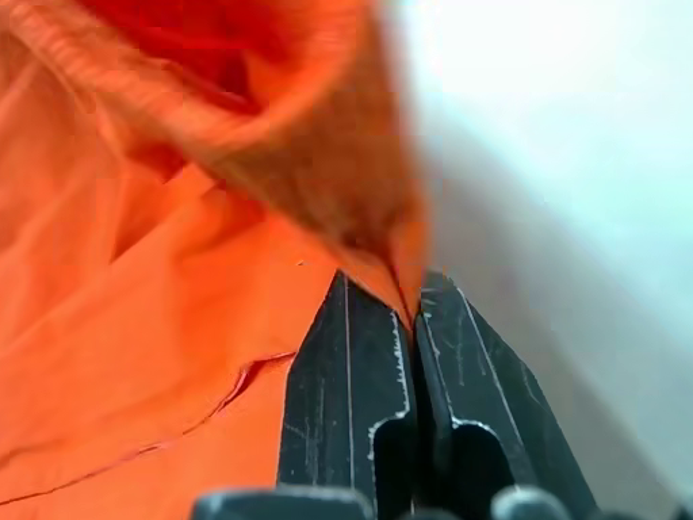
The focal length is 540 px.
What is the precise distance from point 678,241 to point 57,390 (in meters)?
0.160

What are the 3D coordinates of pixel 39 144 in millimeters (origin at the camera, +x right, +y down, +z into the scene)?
(-100, -38, 173)

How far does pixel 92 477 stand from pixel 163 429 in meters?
0.025

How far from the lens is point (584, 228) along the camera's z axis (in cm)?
12.4

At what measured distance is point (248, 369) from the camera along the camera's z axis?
0.389 ft

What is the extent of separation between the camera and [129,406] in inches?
5.27

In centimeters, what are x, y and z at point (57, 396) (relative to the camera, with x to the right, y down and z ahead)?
(-7.8, 3.7, 14.5)

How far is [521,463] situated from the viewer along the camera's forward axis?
0.057m

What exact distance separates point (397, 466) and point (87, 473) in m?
0.106

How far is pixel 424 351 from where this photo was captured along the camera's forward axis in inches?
2.64

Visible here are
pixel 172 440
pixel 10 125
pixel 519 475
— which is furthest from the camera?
pixel 10 125

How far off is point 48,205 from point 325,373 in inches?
5.55

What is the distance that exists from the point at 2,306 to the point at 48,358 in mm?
30

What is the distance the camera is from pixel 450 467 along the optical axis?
63 millimetres

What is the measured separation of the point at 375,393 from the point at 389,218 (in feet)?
0.078

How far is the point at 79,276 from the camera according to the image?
0.155 m

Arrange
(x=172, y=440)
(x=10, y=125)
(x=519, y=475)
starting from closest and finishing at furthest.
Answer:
1. (x=519, y=475)
2. (x=172, y=440)
3. (x=10, y=125)

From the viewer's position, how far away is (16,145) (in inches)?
6.90

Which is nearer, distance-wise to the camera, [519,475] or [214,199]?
[519,475]

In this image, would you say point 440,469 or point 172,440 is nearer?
point 440,469

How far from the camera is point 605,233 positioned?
0.123m

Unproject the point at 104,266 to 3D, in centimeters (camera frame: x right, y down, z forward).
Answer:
(-6.8, 0.2, 15.1)
